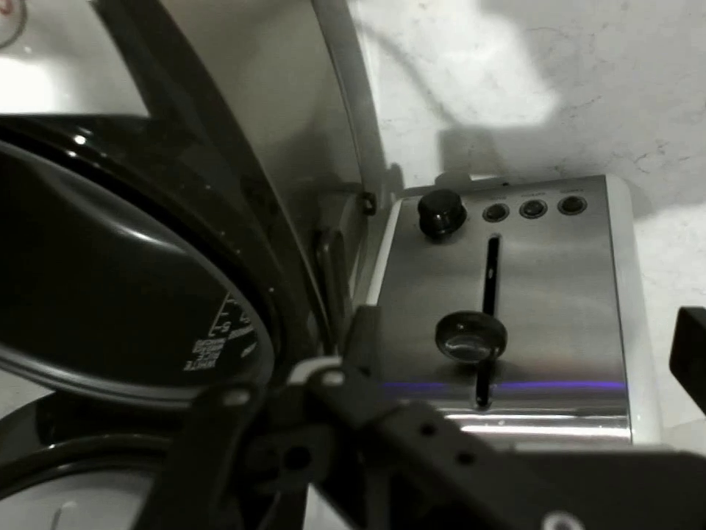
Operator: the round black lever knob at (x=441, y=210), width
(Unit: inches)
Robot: 1.1 inches
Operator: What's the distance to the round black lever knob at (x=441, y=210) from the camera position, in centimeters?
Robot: 32.2 centimeters
